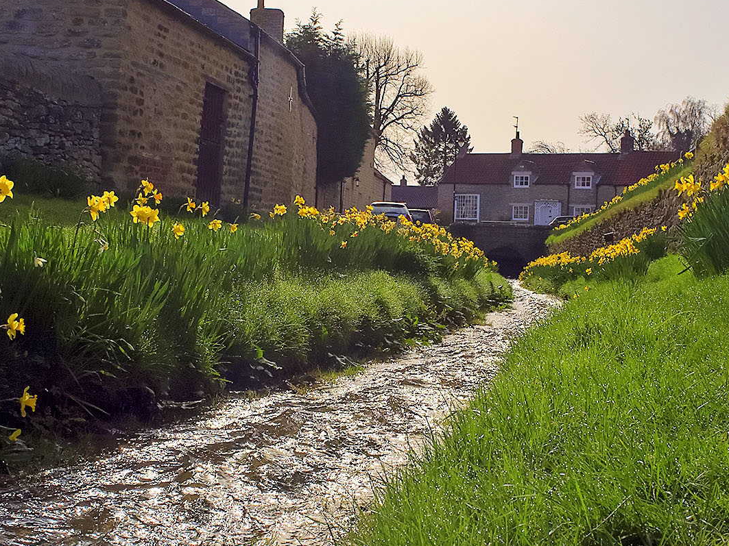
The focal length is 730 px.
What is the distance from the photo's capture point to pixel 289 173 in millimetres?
23949

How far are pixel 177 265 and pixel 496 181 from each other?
52361 mm

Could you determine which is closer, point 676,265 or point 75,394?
point 75,394

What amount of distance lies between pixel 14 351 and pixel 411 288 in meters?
6.51

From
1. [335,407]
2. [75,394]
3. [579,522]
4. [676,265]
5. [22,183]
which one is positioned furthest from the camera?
[22,183]

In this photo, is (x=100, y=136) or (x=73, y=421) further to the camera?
(x=100, y=136)

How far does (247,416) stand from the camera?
4668 millimetres

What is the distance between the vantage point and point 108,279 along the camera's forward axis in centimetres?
444

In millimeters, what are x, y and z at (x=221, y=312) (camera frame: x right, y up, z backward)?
(-1115, -311, -5681)

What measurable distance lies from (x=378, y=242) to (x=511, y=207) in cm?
4669

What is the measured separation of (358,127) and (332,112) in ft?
3.93

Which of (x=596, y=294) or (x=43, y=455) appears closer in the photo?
(x=43, y=455)

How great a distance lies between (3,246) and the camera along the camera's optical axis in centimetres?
408

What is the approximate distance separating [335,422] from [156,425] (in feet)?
3.58

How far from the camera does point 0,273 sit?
12.9 feet

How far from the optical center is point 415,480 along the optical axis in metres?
2.82

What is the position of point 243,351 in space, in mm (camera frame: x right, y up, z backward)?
(-945, -614, -5655)

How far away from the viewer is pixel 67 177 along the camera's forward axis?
12.4 meters

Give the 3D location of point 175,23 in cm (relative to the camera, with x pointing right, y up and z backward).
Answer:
(-415, 549, -1604)

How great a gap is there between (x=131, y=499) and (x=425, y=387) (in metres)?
3.00

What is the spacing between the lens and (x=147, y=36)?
591 inches

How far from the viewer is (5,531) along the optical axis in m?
2.76

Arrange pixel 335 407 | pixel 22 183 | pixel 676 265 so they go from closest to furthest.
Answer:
pixel 335 407 → pixel 676 265 → pixel 22 183
